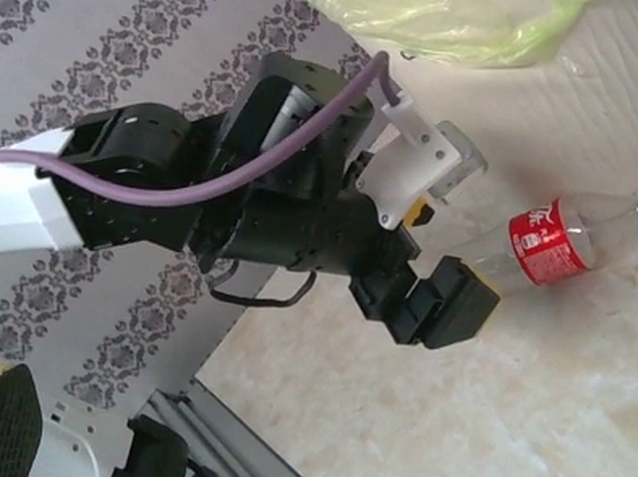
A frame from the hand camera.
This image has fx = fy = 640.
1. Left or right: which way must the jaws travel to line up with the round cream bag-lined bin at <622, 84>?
Right
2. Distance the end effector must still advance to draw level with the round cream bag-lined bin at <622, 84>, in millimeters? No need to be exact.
379 mm
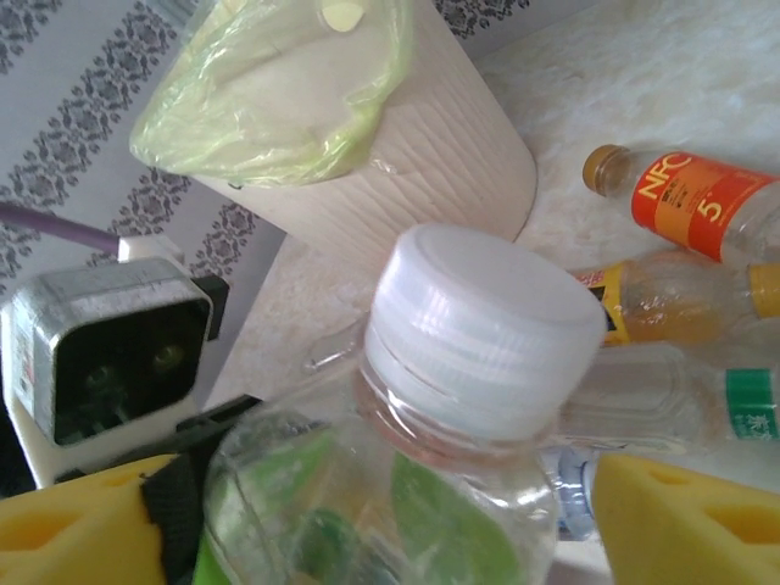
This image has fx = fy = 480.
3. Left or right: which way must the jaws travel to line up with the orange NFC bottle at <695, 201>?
Right
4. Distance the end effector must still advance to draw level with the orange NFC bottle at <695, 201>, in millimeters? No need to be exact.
217 mm
